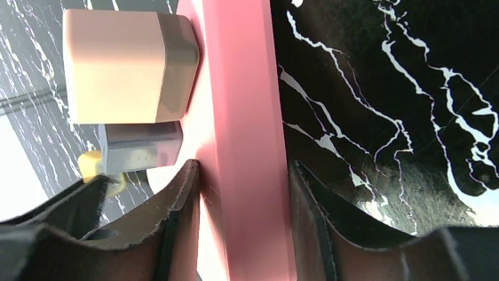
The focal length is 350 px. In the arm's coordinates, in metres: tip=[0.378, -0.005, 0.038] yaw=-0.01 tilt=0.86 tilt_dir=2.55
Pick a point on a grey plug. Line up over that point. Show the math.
Grey plug: pixel (142, 148)
Spot straight below the gripper: (294, 141)
Offset right in the picture ≈ -0.040 m
Offset up in the picture ≈ 0.006 m, ignoring height (the point only appears below the landing spot because of the viewpoint)
Picture right, in the arm's axes = (cos(yaw), sin(yaw)) = (cos(-0.01), sin(-0.01)) = (1.000, -0.010)
Picture up, in the arm's axes = (-sin(yaw), cos(yaw)) = (0.010, 1.000)
Move = offset right × picture right + offset up × picture up = -0.040 × (1.000, -0.010) + 0.006 × (0.010, 1.000) = (-0.040, 0.006) m
New position = tip + move = (0.378, -0.005) + (-0.040, 0.006) = (0.338, 0.001) m
Distance to move = √((-0.040)² + 0.006²) = 0.040 m
Lined up before moving (within 0.02 m)? 0.040 ≥ 0.02, so no
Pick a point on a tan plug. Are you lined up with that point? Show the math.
Tan plug: pixel (120, 66)
Spot straight below the gripper: (294, 141)
Offset right in the picture ≈ -0.021 m
Offset up in the picture ≈ 0.050 m
Picture right, in the arm's axes = (cos(yaw), sin(yaw)) = (cos(-0.01), sin(-0.01)) = (1.000, -0.010)
Picture up, in the arm's axes = (-sin(yaw), cos(yaw)) = (0.010, 1.000)
Move = offset right × picture right + offset up × picture up = -0.021 × (1.000, -0.010) + 0.050 × (0.010, 1.000) = (-0.021, 0.050) m
New position = tip + move = (0.378, -0.005) + (-0.021, 0.050) = (0.357, 0.045) m
Distance to move = √((-0.021)² + 0.050²) = 0.054 m
Lined up (within 0.02 m)? 0.054 ≥ 0.02, so no
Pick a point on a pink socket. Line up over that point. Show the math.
Pink socket: pixel (232, 66)
Spot straight below the gripper: (294, 141)
Offset right in the picture ≈ 0.000 m
Offset up in the picture ≈ 0.046 m
Picture right, in the arm's axes = (cos(yaw), sin(yaw)) = (cos(-0.01), sin(-0.01)) = (1.000, -0.010)
Picture up, in the arm's axes = (-sin(yaw), cos(yaw)) = (0.010, 1.000)
Move = offset right × picture right + offset up × picture up = 0.000 × (1.000, -0.010) + 0.046 × (0.010, 1.000) = (0.000, 0.046) m
New position = tip + move = (0.378, -0.005) + (0.000, 0.046) = (0.378, 0.041) m
Distance to move = √(0.000² + 0.046²) = 0.046 m
Lined up before moving (within 0.02 m)? 0.046 ≥ 0.02, so no
